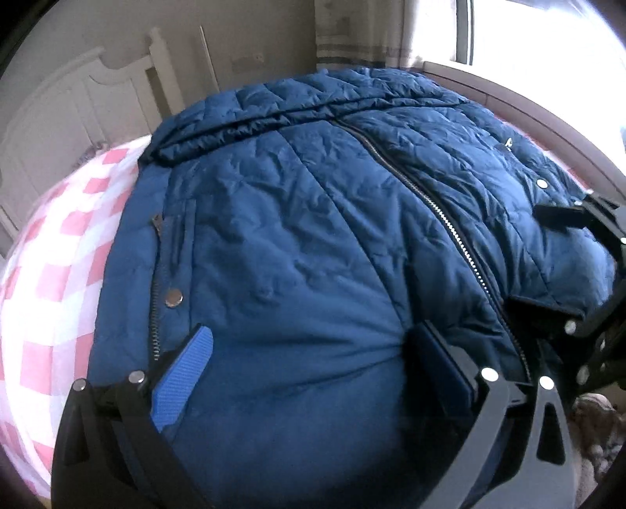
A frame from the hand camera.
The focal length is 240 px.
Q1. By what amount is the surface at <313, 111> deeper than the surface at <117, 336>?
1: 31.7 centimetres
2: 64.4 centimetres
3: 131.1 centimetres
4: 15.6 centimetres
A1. 4: 15.6 centimetres

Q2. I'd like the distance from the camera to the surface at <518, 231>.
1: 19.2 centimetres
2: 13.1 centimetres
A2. 2: 13.1 centimetres

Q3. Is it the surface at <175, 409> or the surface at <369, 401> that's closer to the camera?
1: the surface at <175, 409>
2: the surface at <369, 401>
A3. 1: the surface at <175, 409>

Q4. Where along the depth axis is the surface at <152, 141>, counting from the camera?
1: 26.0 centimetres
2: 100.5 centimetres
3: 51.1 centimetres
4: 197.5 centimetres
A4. 1: 26.0 centimetres

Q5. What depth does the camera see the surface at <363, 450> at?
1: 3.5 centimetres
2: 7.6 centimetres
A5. 2: 7.6 centimetres

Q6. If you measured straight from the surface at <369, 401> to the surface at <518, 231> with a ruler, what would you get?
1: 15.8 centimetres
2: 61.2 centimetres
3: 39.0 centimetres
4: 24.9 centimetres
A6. 1: 15.8 centimetres

